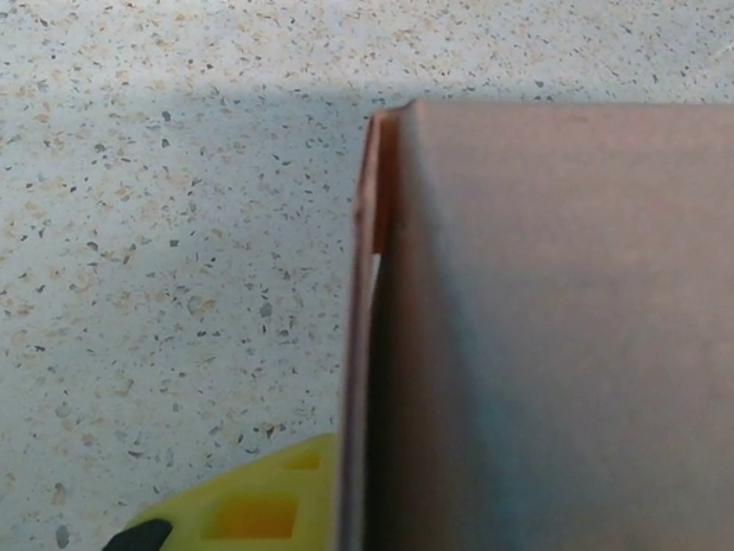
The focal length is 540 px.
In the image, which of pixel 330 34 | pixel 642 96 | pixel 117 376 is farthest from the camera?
pixel 642 96

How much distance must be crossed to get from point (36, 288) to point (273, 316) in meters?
0.075

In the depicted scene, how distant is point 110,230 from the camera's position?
0.179m

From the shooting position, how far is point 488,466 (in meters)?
0.052

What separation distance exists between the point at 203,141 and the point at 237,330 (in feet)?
0.243

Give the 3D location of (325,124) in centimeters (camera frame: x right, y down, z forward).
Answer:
(-1.7, -6.1, 21.7)

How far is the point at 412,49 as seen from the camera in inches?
9.61

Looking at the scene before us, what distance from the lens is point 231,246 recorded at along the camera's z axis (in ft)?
0.616

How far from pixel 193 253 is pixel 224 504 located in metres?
0.128

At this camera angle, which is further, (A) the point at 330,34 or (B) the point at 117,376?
(A) the point at 330,34

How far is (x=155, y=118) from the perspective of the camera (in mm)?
198

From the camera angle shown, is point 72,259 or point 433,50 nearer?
point 72,259

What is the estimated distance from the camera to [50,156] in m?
0.183

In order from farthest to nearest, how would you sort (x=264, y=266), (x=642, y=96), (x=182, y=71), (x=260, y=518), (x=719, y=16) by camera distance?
(x=719, y=16)
(x=642, y=96)
(x=182, y=71)
(x=264, y=266)
(x=260, y=518)

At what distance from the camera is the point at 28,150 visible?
0.181 m

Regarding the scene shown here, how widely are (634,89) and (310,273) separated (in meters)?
0.198

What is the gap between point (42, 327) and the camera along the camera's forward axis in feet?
0.533

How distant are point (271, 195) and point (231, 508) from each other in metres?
0.145

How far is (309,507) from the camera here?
0.069 m

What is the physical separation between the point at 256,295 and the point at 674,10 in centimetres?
29.3

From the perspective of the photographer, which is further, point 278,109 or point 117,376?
point 278,109

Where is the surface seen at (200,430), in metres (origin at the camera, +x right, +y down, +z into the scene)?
(-0.051, 0.047, 0.164)

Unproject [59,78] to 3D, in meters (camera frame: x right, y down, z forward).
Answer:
(-0.114, -0.073, 0.194)
